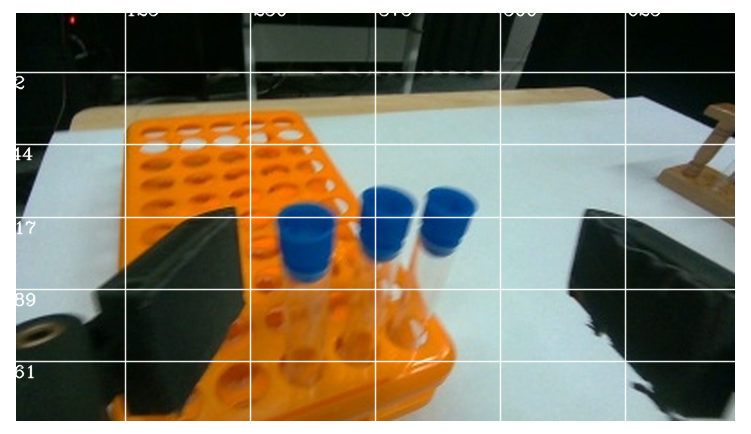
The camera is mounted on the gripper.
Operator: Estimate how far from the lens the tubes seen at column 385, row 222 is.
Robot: The depth is 0.11 metres.
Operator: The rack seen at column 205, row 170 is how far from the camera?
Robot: 0.24 metres from the camera.
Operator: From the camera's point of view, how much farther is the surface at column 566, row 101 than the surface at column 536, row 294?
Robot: The surface at column 566, row 101 is 0.38 metres farther back.
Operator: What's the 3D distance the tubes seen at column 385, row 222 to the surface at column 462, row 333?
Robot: Somewhere around 0.14 metres.
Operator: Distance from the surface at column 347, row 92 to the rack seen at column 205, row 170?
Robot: Around 1.96 metres, point to point.
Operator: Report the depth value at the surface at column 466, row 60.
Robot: Roughly 2.49 metres from the viewpoint.
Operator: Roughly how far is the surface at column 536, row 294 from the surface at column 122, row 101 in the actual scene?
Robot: I'd say 1.91 metres.
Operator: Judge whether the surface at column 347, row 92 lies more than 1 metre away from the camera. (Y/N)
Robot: Y
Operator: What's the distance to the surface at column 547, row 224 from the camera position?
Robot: Maybe 0.33 metres.
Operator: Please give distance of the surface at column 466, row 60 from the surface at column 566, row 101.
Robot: About 2.04 metres.
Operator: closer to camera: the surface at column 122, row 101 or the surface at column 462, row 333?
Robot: The surface at column 462, row 333.
